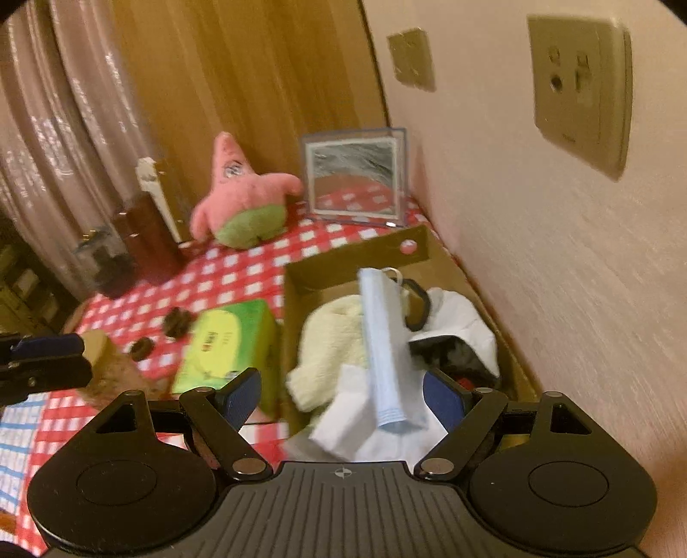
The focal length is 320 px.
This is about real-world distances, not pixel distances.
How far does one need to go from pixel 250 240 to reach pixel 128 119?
50.41 inches

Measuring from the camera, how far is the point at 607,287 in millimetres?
163

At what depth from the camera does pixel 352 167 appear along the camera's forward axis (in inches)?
22.06

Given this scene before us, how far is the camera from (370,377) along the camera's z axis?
0.284 metres

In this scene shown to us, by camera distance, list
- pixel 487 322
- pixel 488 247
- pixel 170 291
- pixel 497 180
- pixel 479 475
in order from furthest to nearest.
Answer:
pixel 170 291 → pixel 488 247 → pixel 487 322 → pixel 497 180 → pixel 479 475

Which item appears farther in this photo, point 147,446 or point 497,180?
point 497,180

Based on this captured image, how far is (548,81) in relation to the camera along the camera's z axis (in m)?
0.146

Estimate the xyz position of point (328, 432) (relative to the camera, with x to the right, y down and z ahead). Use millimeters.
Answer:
(-14, 122, 271)

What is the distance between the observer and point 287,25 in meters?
0.475

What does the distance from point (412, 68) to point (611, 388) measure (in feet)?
1.537

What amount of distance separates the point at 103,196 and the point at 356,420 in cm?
184.9

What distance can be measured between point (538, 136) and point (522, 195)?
6.6 cm

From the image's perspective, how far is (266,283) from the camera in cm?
55.6

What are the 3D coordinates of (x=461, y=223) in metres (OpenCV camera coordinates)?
(0.169, -0.105, 0.433)

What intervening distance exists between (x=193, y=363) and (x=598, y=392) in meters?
0.404

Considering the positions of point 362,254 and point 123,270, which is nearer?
point 362,254

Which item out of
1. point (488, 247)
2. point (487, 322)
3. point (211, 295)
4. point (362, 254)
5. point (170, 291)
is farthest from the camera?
point (170, 291)

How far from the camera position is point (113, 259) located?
0.644 meters

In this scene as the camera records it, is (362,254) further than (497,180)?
Yes

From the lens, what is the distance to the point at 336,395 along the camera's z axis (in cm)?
29.7

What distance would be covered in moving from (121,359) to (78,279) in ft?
6.896

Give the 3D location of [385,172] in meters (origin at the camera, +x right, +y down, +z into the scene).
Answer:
(0.073, -0.218, 0.532)

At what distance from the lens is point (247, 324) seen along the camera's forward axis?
365mm
